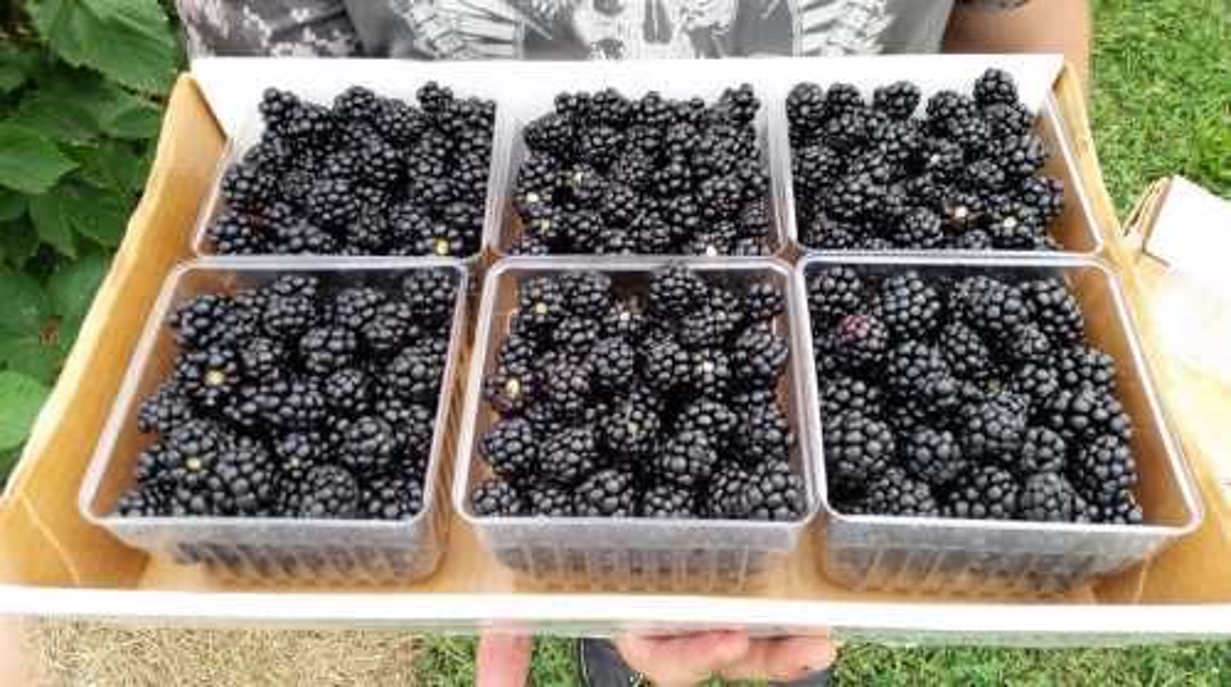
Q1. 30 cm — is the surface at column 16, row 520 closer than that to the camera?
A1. no

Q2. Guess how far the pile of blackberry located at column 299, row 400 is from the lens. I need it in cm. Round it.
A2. 48 cm

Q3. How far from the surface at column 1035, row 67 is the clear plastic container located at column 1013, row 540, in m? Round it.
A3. 0.21 m

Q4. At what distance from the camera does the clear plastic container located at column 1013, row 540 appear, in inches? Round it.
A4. 18 in

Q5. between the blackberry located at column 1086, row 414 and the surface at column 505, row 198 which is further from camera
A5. the surface at column 505, row 198

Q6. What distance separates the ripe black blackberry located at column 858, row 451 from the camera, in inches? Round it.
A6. 18 in

